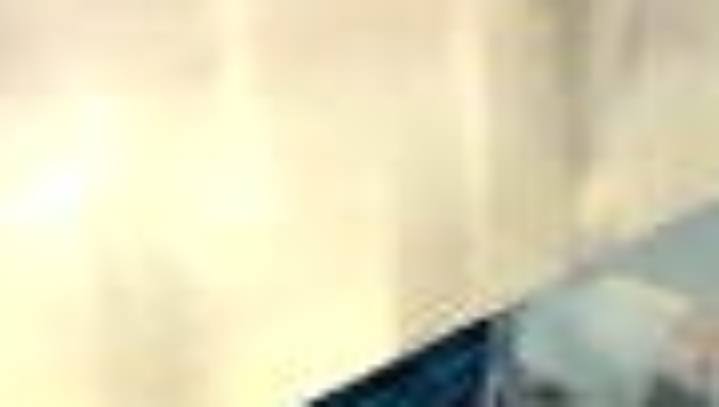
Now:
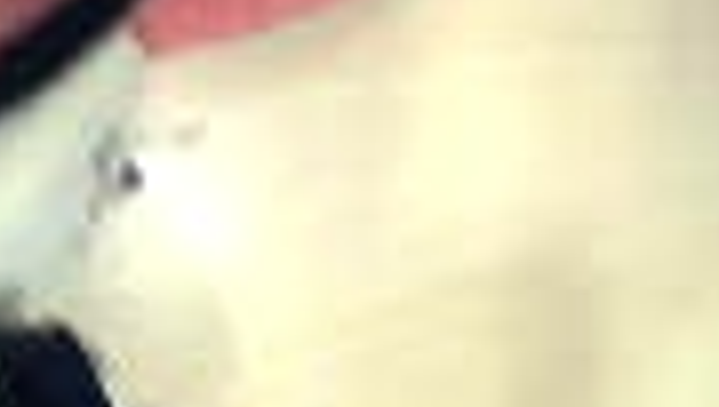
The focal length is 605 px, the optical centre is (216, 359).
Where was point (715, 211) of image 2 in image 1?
[214, 6]
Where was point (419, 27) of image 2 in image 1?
out of view
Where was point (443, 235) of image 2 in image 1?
out of view
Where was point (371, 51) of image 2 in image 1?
out of view
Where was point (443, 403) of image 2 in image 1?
out of view
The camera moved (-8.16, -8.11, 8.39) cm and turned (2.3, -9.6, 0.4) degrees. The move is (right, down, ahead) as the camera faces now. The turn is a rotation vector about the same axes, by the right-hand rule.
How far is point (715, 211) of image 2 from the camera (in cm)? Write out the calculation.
Same point in image 1: (214, 6)
Lens distortion: too large to triangulate
Estimated depth ≈ 10.9 cm
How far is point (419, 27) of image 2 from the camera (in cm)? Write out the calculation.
Same point in image 1: out of view, so can't triangulate
Estimated depth ≈ 6.9 cm
